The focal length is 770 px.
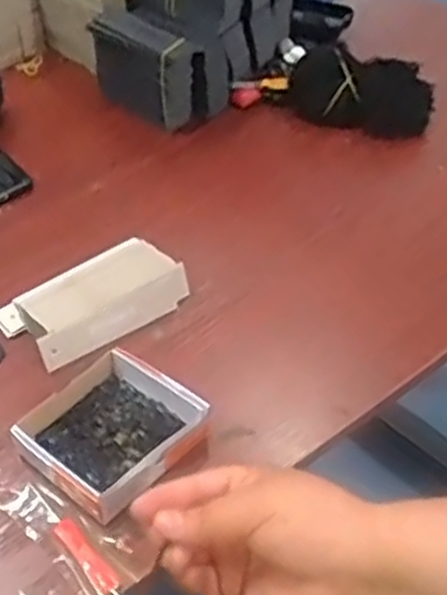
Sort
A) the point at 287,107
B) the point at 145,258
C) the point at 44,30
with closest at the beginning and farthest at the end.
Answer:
1. the point at 145,258
2. the point at 287,107
3. the point at 44,30

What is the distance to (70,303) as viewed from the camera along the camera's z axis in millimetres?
635

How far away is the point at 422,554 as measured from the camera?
36.6cm

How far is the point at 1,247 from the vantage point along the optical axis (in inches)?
29.69

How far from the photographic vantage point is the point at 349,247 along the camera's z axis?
739mm

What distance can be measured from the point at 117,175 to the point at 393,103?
0.284 m

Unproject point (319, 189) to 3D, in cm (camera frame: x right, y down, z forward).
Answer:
(8.8, -9.8, 78.5)

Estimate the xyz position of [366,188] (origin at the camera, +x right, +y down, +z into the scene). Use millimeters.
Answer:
(134, -100, 804)

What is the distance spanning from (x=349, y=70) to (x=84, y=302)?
0.397 m

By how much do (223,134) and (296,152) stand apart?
3.65 inches

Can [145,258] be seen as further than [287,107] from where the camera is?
No

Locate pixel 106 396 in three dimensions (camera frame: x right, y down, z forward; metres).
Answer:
(-0.092, 0.078, 0.600)

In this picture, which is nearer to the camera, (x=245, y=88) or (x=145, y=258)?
(x=145, y=258)

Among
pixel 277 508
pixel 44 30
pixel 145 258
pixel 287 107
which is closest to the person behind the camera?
pixel 277 508

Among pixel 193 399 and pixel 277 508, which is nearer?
pixel 277 508

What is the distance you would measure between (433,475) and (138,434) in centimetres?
91.7

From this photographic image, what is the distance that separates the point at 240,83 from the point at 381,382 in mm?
426

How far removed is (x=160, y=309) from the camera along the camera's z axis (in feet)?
2.189

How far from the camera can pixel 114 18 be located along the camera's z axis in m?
0.862

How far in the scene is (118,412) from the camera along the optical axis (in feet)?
1.929

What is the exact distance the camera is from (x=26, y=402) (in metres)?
0.600

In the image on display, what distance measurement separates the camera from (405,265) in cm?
73.5

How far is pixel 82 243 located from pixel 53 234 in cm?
3.9
